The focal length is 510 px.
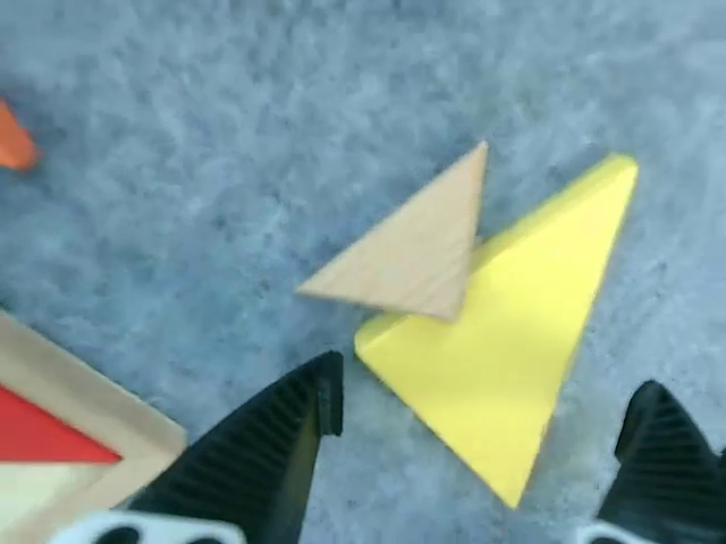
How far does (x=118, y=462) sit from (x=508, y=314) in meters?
0.099

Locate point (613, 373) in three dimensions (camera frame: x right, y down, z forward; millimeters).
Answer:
(61, 26, 132)

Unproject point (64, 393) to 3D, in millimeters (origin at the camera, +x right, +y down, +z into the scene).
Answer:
(-71, 28, 117)

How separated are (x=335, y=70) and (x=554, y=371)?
7.9 cm

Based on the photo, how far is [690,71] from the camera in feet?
0.312

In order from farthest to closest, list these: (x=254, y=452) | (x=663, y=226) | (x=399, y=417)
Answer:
(x=399, y=417) → (x=663, y=226) → (x=254, y=452)

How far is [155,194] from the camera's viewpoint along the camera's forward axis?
0.100 meters

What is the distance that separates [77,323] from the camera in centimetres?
11.3

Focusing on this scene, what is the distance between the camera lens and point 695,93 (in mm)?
97

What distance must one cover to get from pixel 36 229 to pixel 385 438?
0.311ft

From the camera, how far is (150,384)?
4.85 inches

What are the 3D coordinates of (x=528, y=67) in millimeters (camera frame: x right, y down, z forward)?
(28, -37, 93)

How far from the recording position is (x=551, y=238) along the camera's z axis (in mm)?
100

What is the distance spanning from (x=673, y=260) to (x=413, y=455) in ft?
0.270

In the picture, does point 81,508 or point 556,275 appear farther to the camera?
point 81,508

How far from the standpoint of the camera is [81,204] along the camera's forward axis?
0.328 ft

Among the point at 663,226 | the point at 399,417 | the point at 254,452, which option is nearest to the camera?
the point at 254,452

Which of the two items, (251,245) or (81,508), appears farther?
(81,508)

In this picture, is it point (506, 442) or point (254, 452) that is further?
point (506, 442)

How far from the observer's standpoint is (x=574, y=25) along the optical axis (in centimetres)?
9.0

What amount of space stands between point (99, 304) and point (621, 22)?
11.7cm

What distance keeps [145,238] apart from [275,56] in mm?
45

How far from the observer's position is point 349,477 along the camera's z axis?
14.5cm
